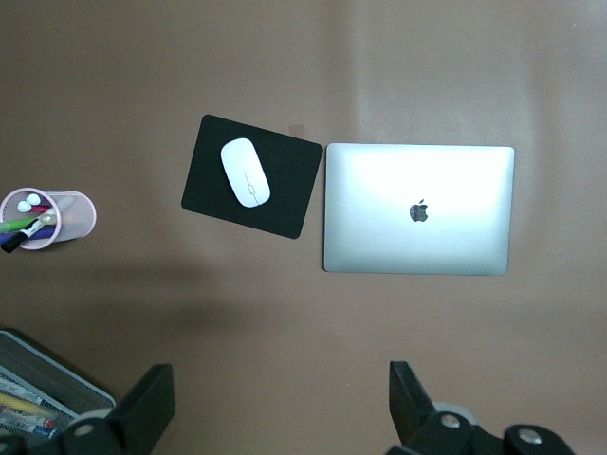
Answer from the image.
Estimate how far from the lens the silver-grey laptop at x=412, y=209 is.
around 59.9 centimetres
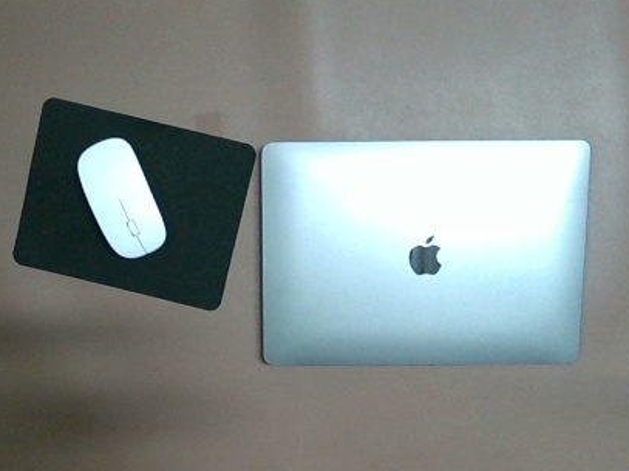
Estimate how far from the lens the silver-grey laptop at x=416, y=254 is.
around 56.1 centimetres
